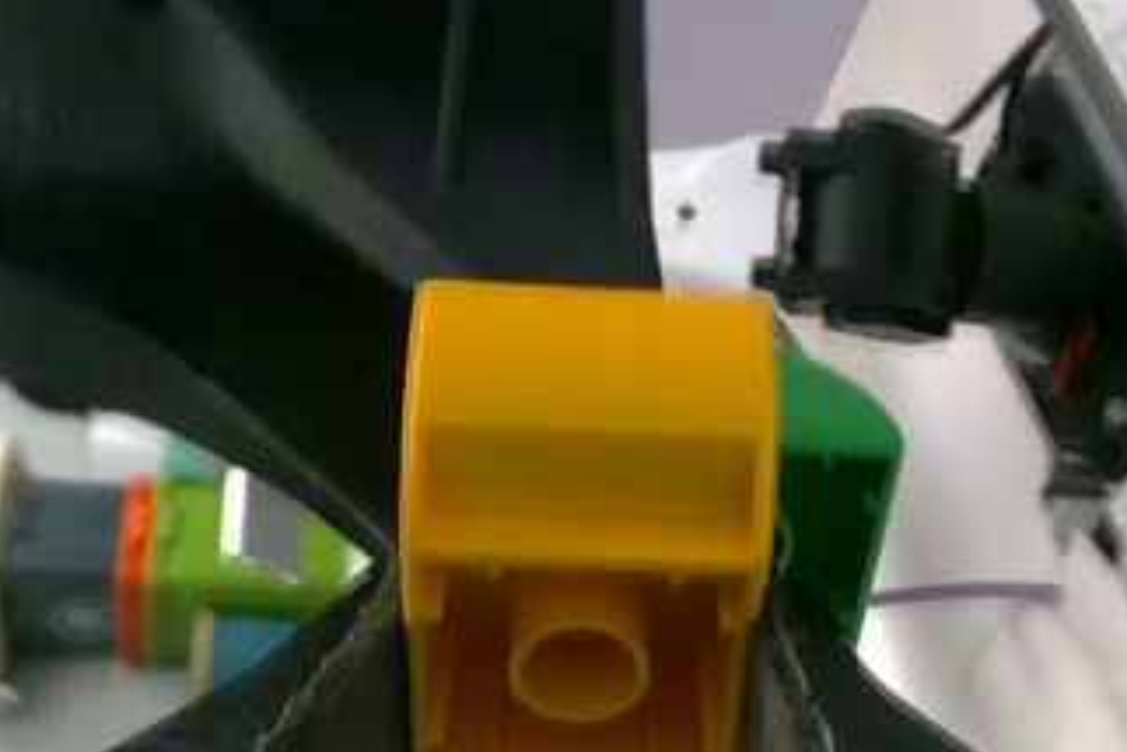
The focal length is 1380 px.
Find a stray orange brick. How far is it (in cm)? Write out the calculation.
Position in the image: (586, 424)
Endpoints: (400, 549), (767, 562)
Size in the image = sqrt((767 - 400)**2 + (562 - 549)**2) = 367 px
Actual size ~ 3.1 cm
Distance = focal length * actual size / size in the image = 1380 * 3.1 / 367 = 11.7 cm
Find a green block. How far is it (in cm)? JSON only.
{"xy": [834, 452], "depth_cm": 13.7}
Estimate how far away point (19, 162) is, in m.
0.19
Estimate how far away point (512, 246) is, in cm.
15.7
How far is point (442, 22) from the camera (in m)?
0.18
